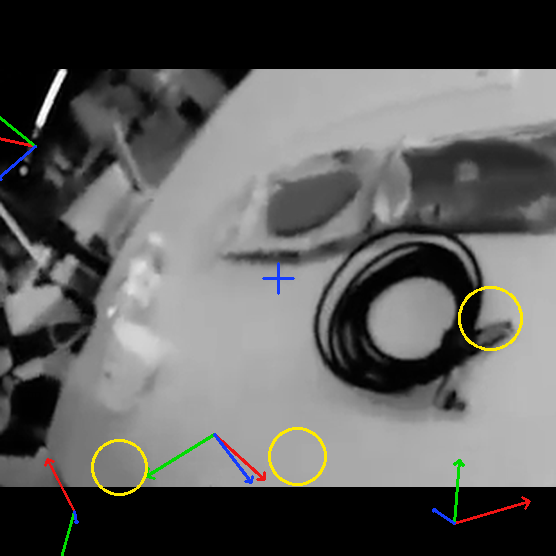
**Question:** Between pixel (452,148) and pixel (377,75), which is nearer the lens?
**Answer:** pixel (452,148)

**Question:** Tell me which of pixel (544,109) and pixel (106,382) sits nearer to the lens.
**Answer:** pixel (544,109)

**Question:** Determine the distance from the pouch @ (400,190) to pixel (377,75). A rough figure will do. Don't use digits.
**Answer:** twelve inches

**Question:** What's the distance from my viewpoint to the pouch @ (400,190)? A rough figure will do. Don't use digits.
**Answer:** eleven inches

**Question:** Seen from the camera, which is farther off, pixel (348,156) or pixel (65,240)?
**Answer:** pixel (65,240)

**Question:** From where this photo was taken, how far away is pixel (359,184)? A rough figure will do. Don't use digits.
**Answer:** thirteen inches

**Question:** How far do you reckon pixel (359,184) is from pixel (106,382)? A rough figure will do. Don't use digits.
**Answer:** thirteen inches

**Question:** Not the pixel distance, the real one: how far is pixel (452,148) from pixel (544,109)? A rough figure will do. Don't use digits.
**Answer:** four inches

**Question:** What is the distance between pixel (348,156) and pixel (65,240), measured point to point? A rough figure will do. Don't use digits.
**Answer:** twenty-eight inches

